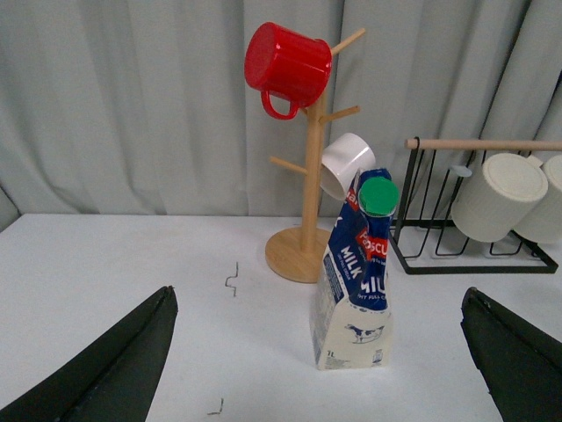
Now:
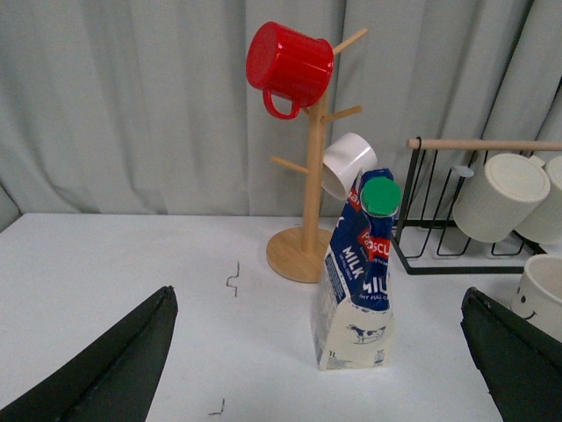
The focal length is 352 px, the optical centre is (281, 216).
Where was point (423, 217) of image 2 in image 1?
[422, 217]
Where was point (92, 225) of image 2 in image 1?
[91, 225]
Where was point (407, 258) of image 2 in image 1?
[406, 258]
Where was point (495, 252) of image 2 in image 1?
[494, 252]
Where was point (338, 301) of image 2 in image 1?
[336, 301]
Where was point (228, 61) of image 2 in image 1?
[227, 62]
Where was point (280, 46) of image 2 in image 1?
[278, 46]
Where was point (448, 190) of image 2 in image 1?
[446, 190]
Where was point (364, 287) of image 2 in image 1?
[362, 286]
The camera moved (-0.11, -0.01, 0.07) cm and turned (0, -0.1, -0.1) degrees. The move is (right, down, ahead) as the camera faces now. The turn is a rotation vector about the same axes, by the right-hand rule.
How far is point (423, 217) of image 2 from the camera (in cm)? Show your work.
Match in image 1: (422, 217)
Lens distortion: small
With the camera's turn undone = (422, 217) rotated by (0, 0.1, 0.1) degrees = (423, 217)
Parallax in x = 423 − 423 = 0 px, too small to triangulate
Depth by eye ≈ 60.2 cm
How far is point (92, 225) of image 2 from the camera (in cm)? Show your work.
Match in image 1: (91, 225)
Lens distortion: small
With the camera's turn undone = (91, 225) rotated by (0, 0.1, 0.1) degrees = (92, 225)
Parallax in x = 92 − 92 = 0 px, too small to triangulate
Depth by eye ≈ 59.7 cm
